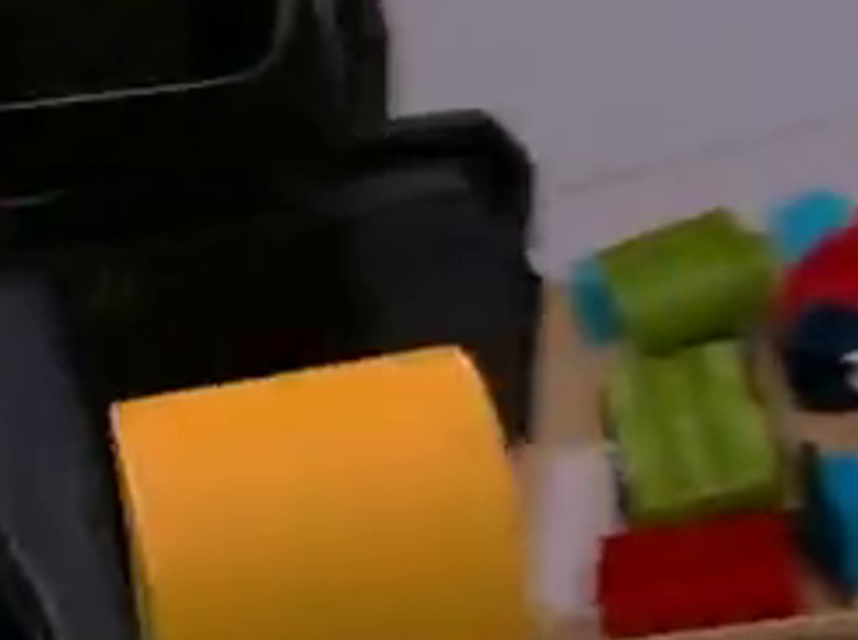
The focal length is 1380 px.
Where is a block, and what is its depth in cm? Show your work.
Location: (698, 452)
Edges: (615, 444), (767, 419)
Size in pixels = sqrt((767 - 615)^2 + (444 - 419)^2) = 154 px
Real size ≈ 5.7 cm
Depth = focal length * real size / size in pixels = 1380 * 5.7 / 154 = 51.1 cm
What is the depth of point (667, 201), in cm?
74.9
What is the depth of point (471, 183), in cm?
18.7
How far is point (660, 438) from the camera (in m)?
0.524
